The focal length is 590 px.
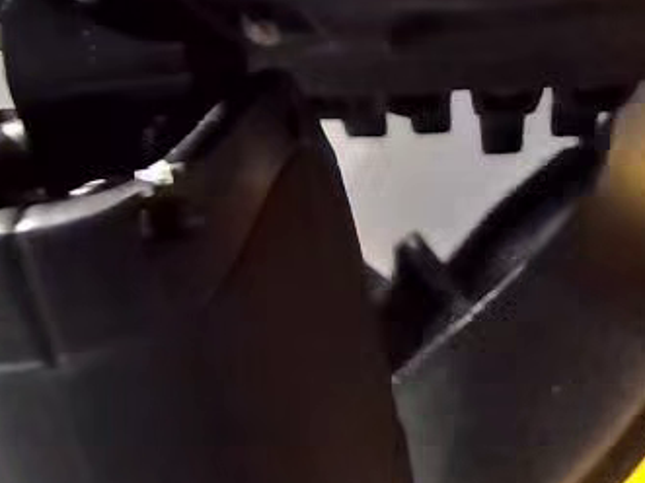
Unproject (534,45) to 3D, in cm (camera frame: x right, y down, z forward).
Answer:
(2.6, -2.4, 6.8)

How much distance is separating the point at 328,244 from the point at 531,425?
8.0 cm

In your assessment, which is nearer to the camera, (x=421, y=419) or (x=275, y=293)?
(x=275, y=293)

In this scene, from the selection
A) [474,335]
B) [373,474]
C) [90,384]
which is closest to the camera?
[90,384]

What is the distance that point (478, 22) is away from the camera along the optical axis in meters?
0.063

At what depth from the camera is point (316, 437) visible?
0.071 meters

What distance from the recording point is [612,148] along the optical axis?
0.132 m

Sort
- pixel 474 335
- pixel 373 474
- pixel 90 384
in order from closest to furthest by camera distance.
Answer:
1. pixel 90 384
2. pixel 373 474
3. pixel 474 335

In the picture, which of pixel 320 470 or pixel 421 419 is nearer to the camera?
pixel 320 470

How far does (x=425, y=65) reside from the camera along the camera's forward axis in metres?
0.074

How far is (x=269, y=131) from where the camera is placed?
6.5 cm

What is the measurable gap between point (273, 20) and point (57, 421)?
0.150 feet

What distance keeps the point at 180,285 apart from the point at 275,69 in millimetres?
31

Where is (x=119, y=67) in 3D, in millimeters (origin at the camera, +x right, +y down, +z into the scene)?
(-21, -18, 63)

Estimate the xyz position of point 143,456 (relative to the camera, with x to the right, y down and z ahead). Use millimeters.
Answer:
(-16, 19, 59)

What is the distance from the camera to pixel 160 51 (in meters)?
0.062

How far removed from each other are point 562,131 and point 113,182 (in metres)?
0.075

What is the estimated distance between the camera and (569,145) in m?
0.143

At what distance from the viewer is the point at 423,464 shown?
127 millimetres

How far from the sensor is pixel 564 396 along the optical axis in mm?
129

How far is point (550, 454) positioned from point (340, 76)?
0.100 metres

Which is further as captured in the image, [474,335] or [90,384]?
[474,335]
